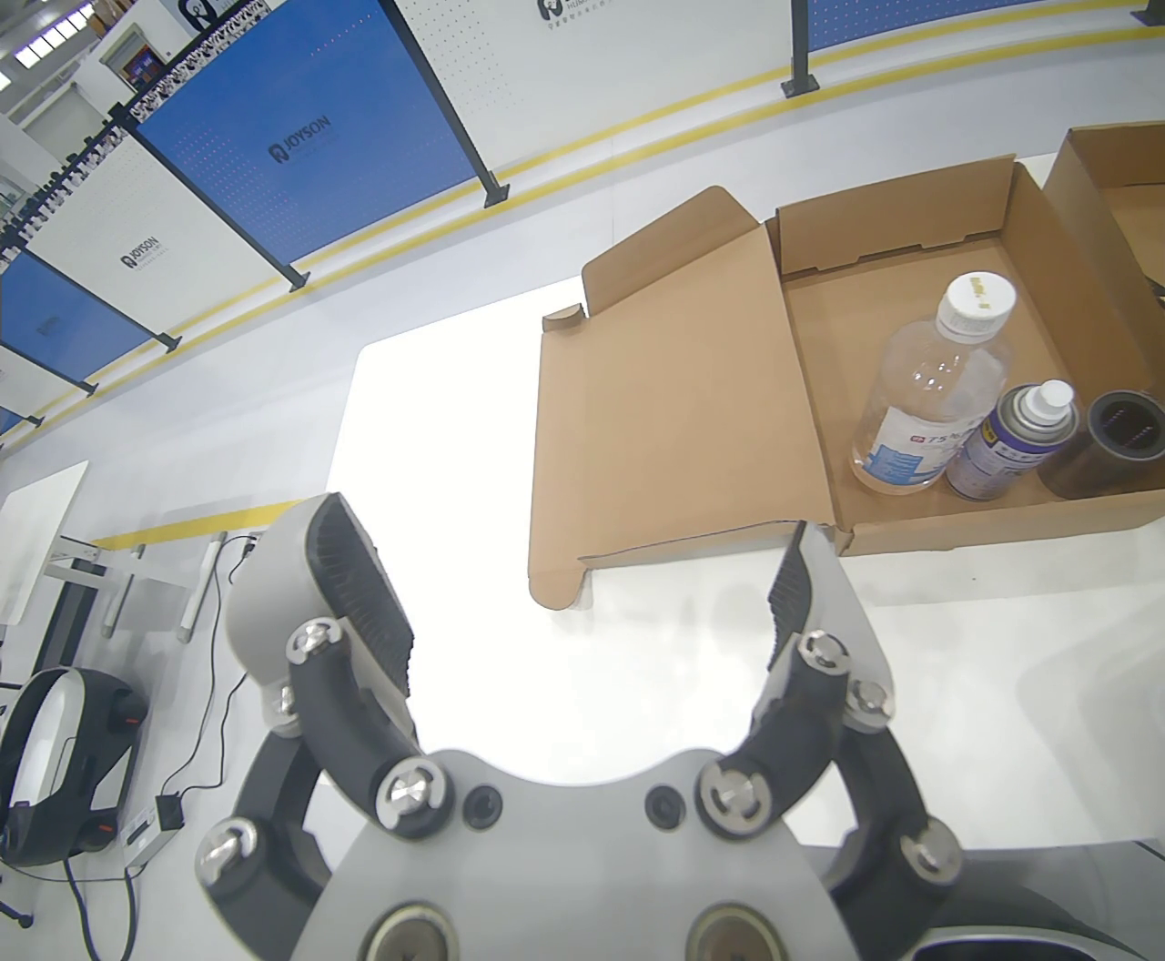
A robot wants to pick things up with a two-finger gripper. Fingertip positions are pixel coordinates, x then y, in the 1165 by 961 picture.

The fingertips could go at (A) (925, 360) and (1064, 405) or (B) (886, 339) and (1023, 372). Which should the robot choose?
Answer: B

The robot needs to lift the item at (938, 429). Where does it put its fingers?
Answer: [[886, 311], [1024, 385]]

